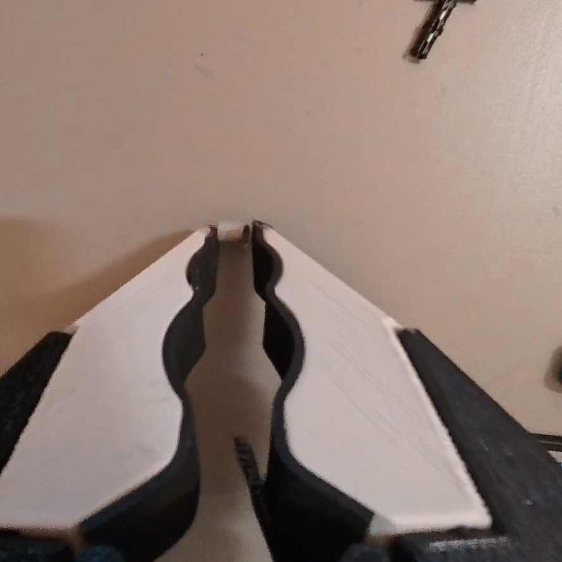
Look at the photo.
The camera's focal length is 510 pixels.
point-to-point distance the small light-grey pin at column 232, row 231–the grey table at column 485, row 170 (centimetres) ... 8
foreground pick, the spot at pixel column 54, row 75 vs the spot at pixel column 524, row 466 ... spot at pixel column 524, row 466
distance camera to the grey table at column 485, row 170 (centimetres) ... 16
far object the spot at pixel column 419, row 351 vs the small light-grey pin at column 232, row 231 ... small light-grey pin at column 232, row 231
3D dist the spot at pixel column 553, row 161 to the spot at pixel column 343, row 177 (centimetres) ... 6
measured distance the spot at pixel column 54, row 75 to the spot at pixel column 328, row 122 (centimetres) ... 9
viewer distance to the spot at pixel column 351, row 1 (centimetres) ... 15
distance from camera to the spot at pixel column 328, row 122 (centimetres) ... 16
